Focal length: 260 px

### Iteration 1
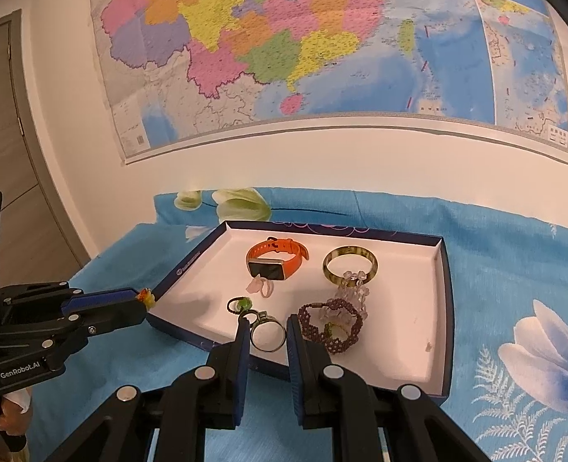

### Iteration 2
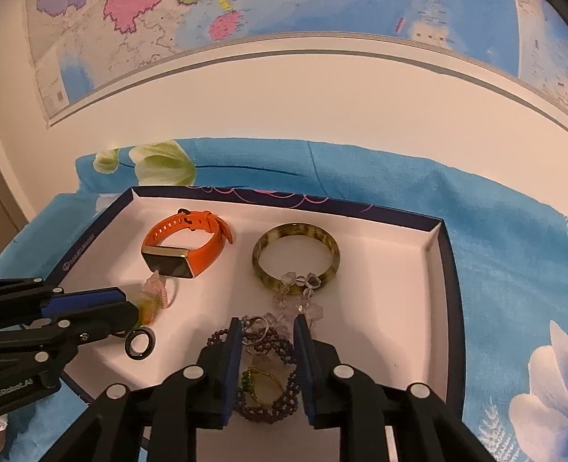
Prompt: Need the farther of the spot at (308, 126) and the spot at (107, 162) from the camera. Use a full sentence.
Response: Of the spot at (308, 126) and the spot at (107, 162), the one farther from the camera is the spot at (107, 162).

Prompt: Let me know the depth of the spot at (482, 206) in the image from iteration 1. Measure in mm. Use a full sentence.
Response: The range from the camera to the spot at (482, 206) in the image from iteration 1 is 265 millimetres.

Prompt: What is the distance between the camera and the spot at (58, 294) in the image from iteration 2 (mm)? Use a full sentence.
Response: The range from the camera to the spot at (58, 294) in the image from iteration 2 is 106 millimetres.

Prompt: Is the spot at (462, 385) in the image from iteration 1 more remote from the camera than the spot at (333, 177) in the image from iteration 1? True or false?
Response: False.

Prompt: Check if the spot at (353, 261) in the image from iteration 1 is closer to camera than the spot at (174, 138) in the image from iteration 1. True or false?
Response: True.

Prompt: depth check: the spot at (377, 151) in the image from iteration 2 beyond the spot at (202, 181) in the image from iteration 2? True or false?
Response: False.

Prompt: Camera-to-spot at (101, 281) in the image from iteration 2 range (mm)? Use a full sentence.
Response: The picture puts the spot at (101, 281) in the image from iteration 2 at a depth of 176 millimetres.

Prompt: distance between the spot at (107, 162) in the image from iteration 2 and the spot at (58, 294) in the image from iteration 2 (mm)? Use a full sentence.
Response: The estimated distance from the spot at (58, 294) in the image from iteration 2 to the spot at (107, 162) in the image from iteration 2 is 316 millimetres.

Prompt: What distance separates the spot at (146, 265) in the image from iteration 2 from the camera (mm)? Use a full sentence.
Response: The distance between the lens and the spot at (146, 265) in the image from iteration 2 is 186 millimetres.

